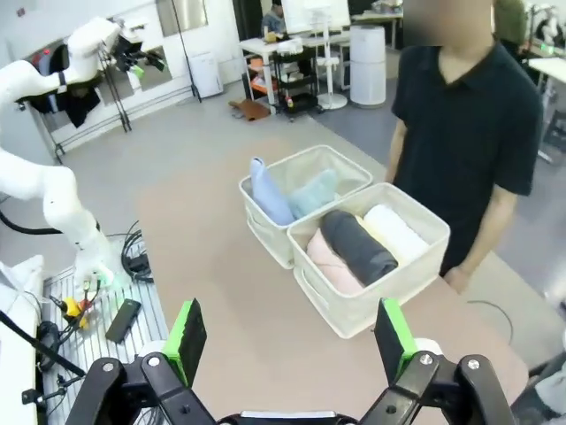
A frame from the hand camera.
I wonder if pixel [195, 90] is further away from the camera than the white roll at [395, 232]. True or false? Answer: true
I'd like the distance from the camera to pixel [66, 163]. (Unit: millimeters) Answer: Roughly 3406 mm.
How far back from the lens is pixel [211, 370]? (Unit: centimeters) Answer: Roughly 59.4 cm from the viewpoint.
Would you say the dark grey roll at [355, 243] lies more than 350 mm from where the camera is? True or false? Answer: true
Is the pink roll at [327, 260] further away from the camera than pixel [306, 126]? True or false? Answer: false
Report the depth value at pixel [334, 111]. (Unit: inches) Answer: Depth: 127.4 in.
